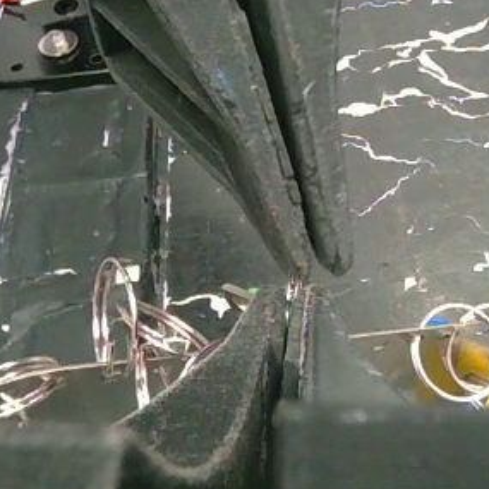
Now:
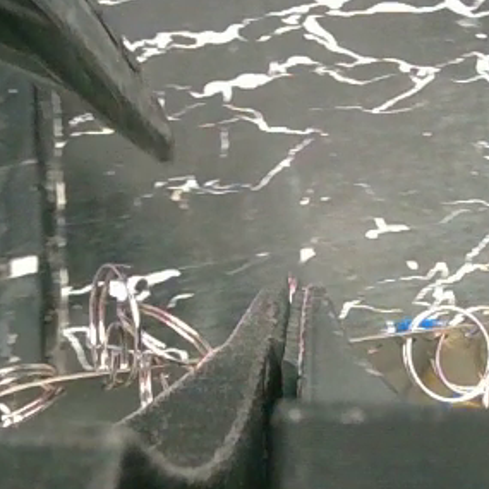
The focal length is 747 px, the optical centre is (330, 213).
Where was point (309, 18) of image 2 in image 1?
[422, 52]
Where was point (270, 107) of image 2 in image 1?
[378, 135]
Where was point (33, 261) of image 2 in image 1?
[136, 270]
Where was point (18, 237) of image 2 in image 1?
[124, 246]
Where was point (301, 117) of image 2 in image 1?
[410, 147]
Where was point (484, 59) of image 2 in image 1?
out of view
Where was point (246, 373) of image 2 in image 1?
on the gripper
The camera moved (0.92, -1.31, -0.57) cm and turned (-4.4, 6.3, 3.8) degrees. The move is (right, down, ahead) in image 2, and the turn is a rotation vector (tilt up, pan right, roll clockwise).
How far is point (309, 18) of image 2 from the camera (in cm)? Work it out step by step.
In image 1: (422, 52)
Lens distortion: small
Corrected for the turn = (422, 52) rotated by (4.4, -6.3, -3.8) degrees = (328, -11)
Parallax in y = -11 − 18 = -29 px
Pixels from centre = -11 − 213 = -224 px
Depth = (focal length × move down − pixels from centre × move ahead) / parallax = (747 × (-1.31) − (-224) × (-0.57)) / (-29) = (-978.57 − 127.68) / (-29) = -1106.25 / (-29) = 38.1 cm
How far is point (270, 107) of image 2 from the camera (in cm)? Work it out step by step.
In image 1: (378, 135)
Lens distortion: small
Corrected for the turn = (378, 135) rotated by (4.4, -6.3, -3.8) degrees = (289, 76)
Parallax in y = 76 − 107 = -31 px
Pixels from centre = 76 − 213 = -137 px
Depth = (focal length × move down − pixels from centre × move ahead) / parallax = (747 × (-1.31) − (-137) × (-0.57)) / (-31) = (-978.57 − 78.09) / (-31) = -1056.66 / (-31) = 34.1 cm
